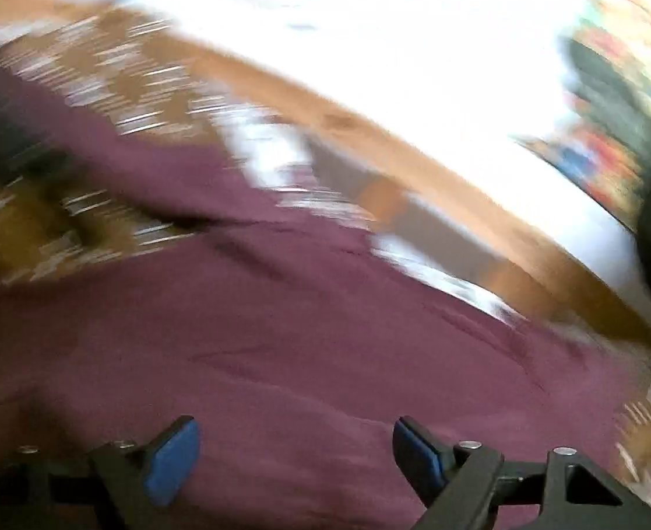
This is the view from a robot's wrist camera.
> What is the depth value of pixel x=580, y=237? Answer in metres.
0.560 m.
> Any idea how far pixel x=461, y=2 is from pixel x=123, y=516? Answer in metres.
~0.725 m
> Estimate the true distance between pixel x=479, y=491 and pixel x=332, y=232. Answer in metres.
I get 0.441 m.
> distance from pixel x=6, y=273 to pixel x=580, y=237? Answer in metres.
Approximately 0.671 m.
